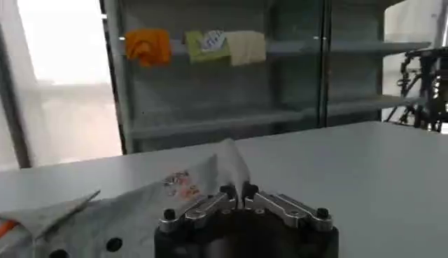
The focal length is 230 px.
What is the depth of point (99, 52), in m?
1.431
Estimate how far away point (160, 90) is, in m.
1.384
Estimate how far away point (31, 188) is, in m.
0.381
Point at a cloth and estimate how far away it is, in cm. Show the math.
Pixel: (148, 45)
Opposite edges: (126, 47), (170, 47)
Size in the image = 170 - 126 = 44 px
Actual size ≈ 18.0 cm
Distance = focal length × actual size / size in the image = 230 × 18.0 / 44 = 94.1 cm
